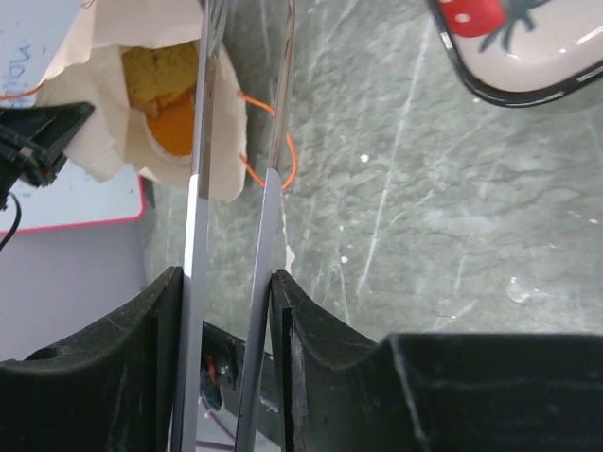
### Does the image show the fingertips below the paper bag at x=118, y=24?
yes

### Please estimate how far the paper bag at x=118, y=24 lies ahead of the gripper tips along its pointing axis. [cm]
30.6

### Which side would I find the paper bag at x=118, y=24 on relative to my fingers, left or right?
left

